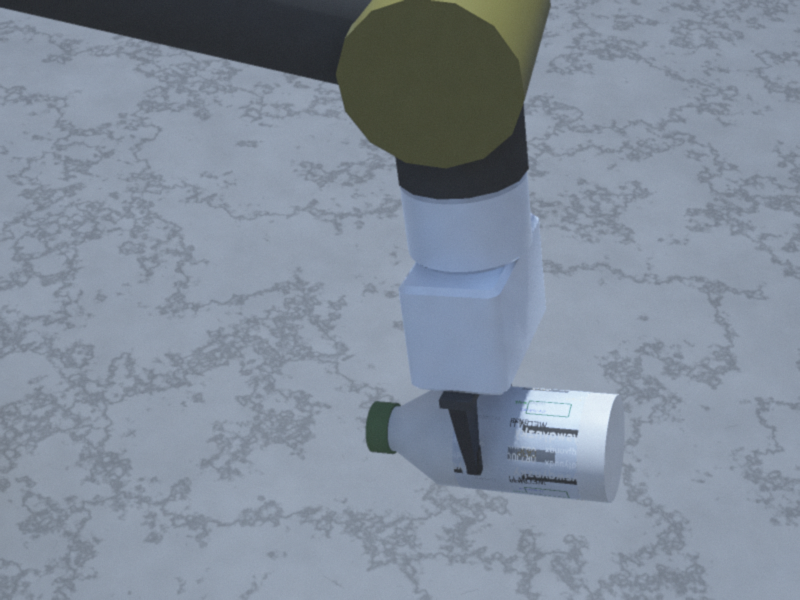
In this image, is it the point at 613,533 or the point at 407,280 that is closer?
the point at 407,280

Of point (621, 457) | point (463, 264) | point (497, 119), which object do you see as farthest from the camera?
point (621, 457)

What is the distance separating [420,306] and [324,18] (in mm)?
151

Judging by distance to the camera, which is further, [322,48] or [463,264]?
[463,264]

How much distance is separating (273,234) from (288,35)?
0.60m

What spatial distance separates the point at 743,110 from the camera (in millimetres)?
1391

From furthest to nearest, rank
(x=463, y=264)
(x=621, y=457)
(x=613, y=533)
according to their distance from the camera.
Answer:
(x=613, y=533)
(x=621, y=457)
(x=463, y=264)

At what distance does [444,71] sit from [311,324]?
1.753ft

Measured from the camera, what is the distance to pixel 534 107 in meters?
1.38

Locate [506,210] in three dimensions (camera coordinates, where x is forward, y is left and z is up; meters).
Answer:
(0.646, -0.053, 0.044)

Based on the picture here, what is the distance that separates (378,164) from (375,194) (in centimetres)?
5.2

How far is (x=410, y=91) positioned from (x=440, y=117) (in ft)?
0.06

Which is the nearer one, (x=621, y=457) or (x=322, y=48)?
(x=322, y=48)

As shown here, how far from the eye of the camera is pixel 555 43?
1.49m

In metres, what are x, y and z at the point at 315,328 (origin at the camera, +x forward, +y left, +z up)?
(1.096, 0.071, -0.024)

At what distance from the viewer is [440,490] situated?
0.96 metres

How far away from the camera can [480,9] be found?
573 mm

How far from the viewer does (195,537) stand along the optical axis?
0.92 meters

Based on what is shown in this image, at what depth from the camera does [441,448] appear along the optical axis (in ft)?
2.37

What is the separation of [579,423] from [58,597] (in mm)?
393

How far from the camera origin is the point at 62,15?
62.0 cm

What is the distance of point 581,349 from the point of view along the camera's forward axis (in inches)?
42.77

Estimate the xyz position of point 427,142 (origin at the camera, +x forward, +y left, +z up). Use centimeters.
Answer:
(61.4, -1.3, 7.4)
